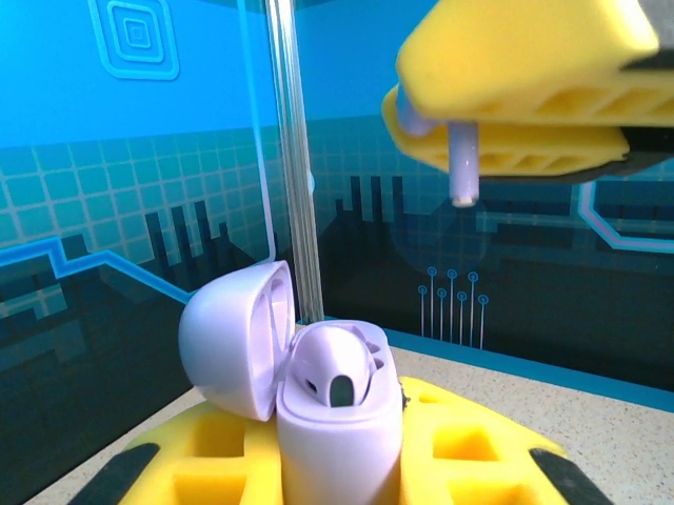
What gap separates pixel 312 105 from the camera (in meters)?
0.772

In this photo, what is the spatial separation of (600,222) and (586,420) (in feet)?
0.881

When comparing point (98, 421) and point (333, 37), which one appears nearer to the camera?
point (98, 421)

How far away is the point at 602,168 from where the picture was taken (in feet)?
0.362

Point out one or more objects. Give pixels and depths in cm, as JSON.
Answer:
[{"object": "case", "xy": [339, 426], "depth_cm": 5.6}]

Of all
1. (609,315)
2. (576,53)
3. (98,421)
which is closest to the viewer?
(576,53)

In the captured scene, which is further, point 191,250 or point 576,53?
point 191,250

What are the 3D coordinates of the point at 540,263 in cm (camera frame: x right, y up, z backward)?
(31.5, -1.8, -63.1)

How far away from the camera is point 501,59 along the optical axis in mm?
70

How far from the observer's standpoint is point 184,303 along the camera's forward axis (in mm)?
650

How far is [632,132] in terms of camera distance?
103mm

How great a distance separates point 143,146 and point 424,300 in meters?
0.532

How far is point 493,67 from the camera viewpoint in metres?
0.071

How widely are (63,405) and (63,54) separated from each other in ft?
1.409

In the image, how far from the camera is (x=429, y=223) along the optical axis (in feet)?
2.346

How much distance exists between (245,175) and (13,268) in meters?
0.377

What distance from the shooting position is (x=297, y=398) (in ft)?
0.203

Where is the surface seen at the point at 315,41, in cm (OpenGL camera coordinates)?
(-3.8, 37.6, -72.8)
